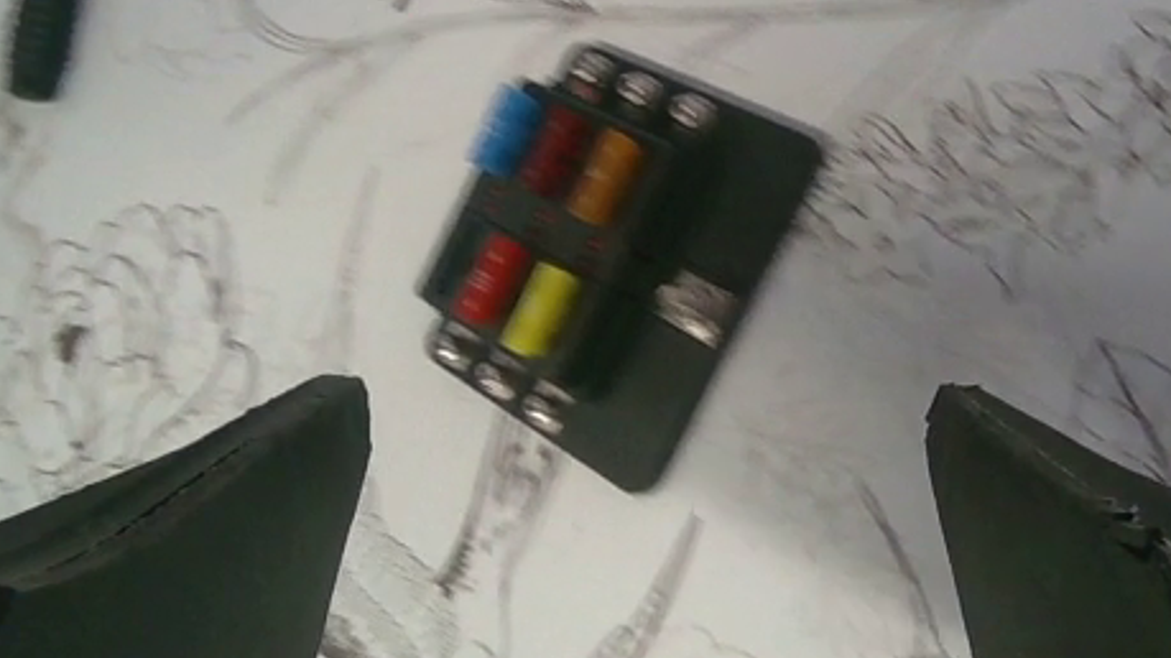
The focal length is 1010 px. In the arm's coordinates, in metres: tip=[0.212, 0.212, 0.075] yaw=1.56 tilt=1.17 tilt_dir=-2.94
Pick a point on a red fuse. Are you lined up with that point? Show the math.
Red fuse: pixel (496, 276)
Going straight down, the gripper lands at: (780, 441)
Offset right in the picture ≈ -0.052 m
Offset up in the picture ≈ 0.033 m
Picture right, in the arm's axes = (cos(yaw), sin(yaw)) = (cos(1.56), sin(1.56)) = (0.011, 1.000)
Picture up, in the arm's axes = (-sin(yaw), cos(yaw)) = (-1.000, 0.011)
Move = offset right * picture right + offset up * picture up = -0.052 * (0.011, 1.000) + 0.033 * (-1.000, 0.011) = (-0.034, -0.052) m
Target = tip + move = (0.212, 0.212) + (-0.034, -0.052) = (0.178, 0.160) m
Length of the move = sqrt((-0.034)^2 + (-0.052)^2) = 0.062 m
Lined up (within 0.02 m)? 0.062 >= 0.02, so no
